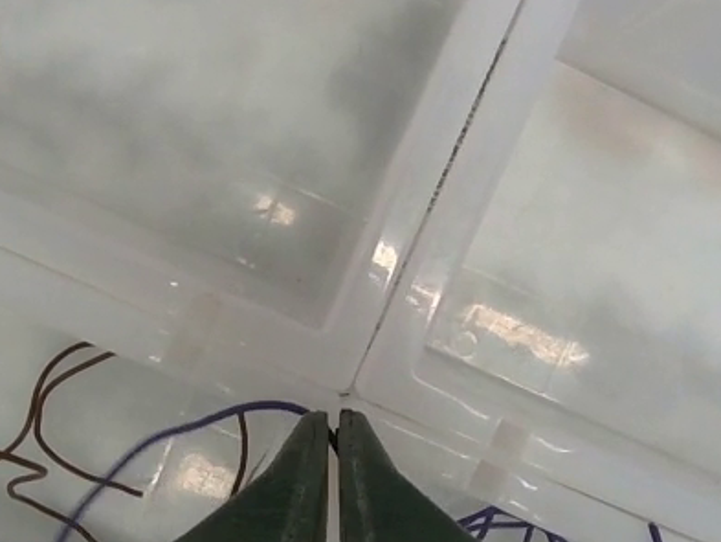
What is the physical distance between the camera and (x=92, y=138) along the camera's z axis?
0.22 meters

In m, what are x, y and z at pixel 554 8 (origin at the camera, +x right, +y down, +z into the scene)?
(0.040, -0.054, 0.154)

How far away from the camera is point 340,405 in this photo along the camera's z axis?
152 millimetres

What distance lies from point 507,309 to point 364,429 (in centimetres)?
11.5

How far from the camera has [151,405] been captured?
0.731 ft

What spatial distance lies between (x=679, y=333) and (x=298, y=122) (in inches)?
5.52

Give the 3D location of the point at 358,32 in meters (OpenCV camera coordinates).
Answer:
(-0.001, -0.072, 0.225)

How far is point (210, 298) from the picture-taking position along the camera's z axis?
0.494 ft

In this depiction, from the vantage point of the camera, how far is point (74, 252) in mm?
148

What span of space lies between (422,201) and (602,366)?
0.373ft

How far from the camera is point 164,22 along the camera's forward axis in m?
0.22

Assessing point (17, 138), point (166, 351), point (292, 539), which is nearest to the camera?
point (292, 539)

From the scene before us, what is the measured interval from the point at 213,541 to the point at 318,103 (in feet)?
0.55

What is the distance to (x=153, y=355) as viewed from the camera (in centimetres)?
14.9

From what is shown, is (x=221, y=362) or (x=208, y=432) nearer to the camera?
(x=221, y=362)

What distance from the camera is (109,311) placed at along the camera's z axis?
0.487 ft

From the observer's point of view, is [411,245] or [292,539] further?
[411,245]

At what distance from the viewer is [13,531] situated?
22.2 cm

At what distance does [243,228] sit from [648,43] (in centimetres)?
12.3

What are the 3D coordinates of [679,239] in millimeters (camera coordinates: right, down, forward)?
(102, -10, 235)

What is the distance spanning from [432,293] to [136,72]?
12.6cm

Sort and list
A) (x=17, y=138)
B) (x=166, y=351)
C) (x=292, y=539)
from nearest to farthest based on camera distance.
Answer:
(x=292, y=539)
(x=166, y=351)
(x=17, y=138)
